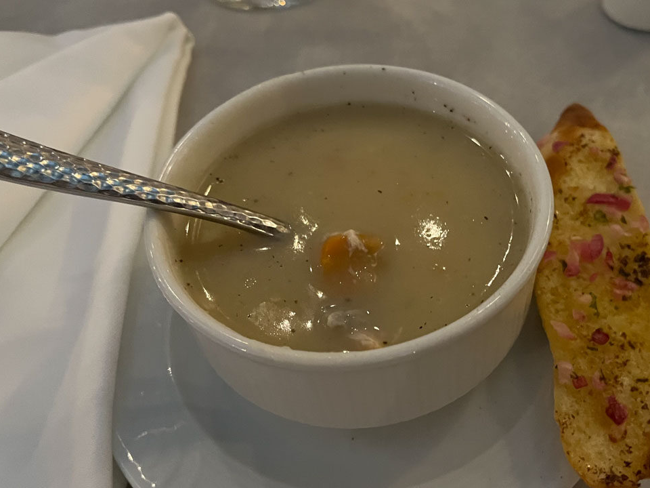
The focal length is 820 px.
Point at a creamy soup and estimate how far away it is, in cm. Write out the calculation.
Pixel: (363, 213)
Edge pixels: (179, 263), (516, 200)
Size in the image = sqrt((516 - 179)^2 + (263 - 200)^2) = 343 px
Actual size: about 10.9 cm
Distance from the camera = focal length * actual size / size in the image = 820 * 10.9 / 343 = 26.1 cm
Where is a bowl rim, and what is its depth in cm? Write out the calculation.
Pixel: (352, 356)
Edge pixels: (158, 283), (550, 210)
Size in the image = sqrt((550 - 158)^2 + (283 - 210)^2) = 399 px
Actual size: about 10.5 cm
Distance from the camera = focal length * actual size / size in the image = 820 * 10.5 / 399 = 21.6 cm
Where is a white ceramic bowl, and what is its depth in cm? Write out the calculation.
Pixel: (395, 364)
Edge pixels: (353, 65), (363, 426)
Size in the image = sqrt((363 - 353)^2 + (426 - 65)^2) = 361 px
Actual size: about 10.0 cm
Distance from the camera = focal length * actual size / size in the image = 820 * 10.0 / 361 = 22.7 cm
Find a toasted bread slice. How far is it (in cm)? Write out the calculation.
Pixel: (605, 310)
Edge pixels: (577, 104), (623, 484)
Size in the image = sqrt((623 - 577)^2 + (484 - 104)^2) = 383 px
Actual size: about 12.0 cm
Distance from the camera = focal length * actual size / size in the image = 820 * 12.0 / 383 = 25.7 cm
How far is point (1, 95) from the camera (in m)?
0.315
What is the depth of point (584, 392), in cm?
24.0
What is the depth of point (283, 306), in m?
0.241
